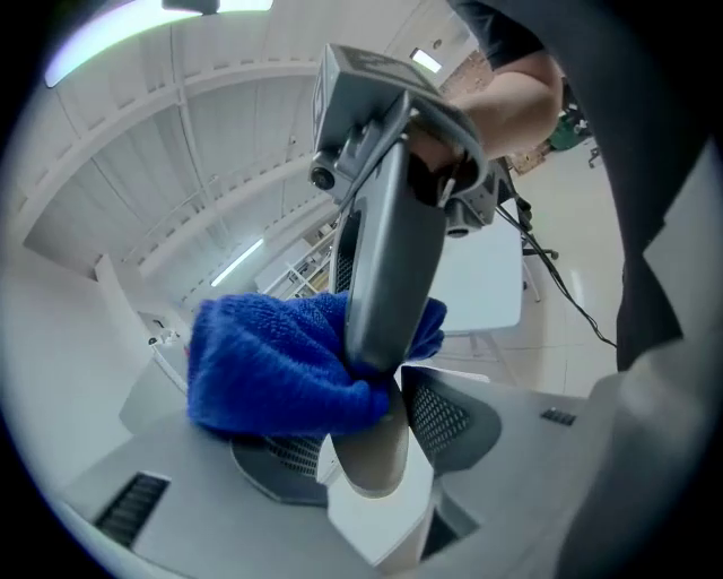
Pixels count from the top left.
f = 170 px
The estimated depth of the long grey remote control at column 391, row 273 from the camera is 7 cm.
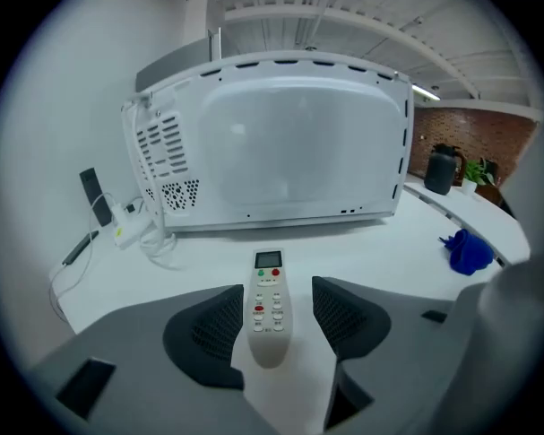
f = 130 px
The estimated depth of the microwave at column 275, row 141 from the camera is 14 cm.
